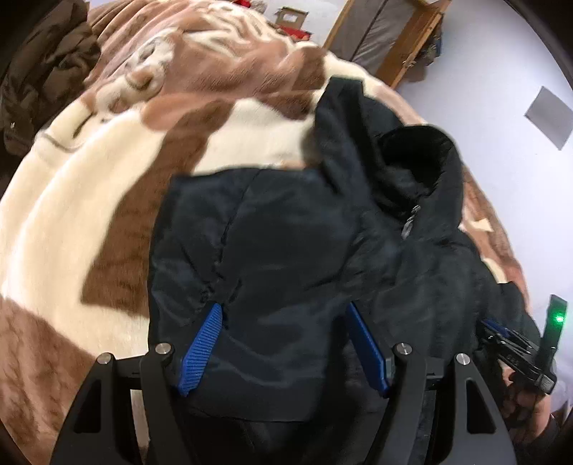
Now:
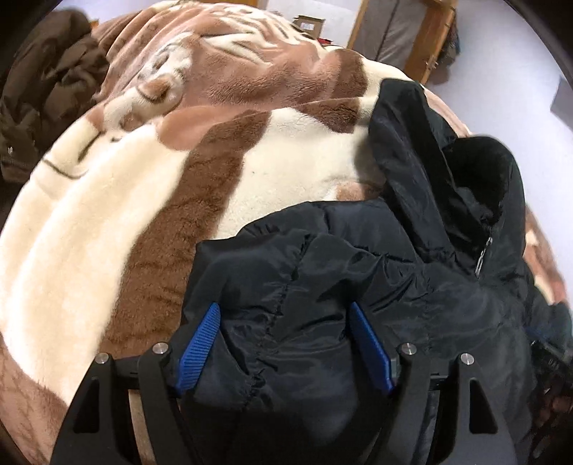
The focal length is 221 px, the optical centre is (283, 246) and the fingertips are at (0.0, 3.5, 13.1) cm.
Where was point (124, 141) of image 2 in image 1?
[113, 122]
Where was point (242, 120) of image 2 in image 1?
[211, 107]
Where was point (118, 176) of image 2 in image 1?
[108, 150]
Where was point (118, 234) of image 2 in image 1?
[108, 192]
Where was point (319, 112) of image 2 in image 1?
[277, 102]
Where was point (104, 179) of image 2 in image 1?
[97, 152]
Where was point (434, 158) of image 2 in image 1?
[365, 140]
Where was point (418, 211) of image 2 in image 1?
[344, 180]
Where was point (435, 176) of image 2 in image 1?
[366, 155]
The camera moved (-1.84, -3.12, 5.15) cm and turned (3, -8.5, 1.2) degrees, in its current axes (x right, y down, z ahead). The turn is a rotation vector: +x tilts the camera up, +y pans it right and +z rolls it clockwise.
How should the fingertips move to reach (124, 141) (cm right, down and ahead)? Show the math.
Same point in image 1: (113, 122)
Lens distortion: too large to triangulate
Depth ~ 17.6 cm
Right of the camera ~ -17.5 cm
Down from the camera ~ -11.5 cm
From the fingertips = (right, down, depth) - fingertips = (-17.5, -11.5, 17.6) - (0.0, 3.5, 13.1) = (-17.5, -15.0, 4.5) cm
If I closed now, would that point be between the fingertips? no
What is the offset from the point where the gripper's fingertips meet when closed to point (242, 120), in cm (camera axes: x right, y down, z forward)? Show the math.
Same point in image 1: (211, 107)
Lens distortion: too large to triangulate
Depth ~ 23.7 cm
Right of the camera ~ -4.9 cm
Down from the camera ~ -15.5 cm
From the fingertips = (right, down, depth) - fingertips = (-4.9, -15.5, 23.7) - (0.0, 3.5, 13.1) = (-4.9, -19.0, 10.6) cm
If I closed now, would that point be between the fingertips? no
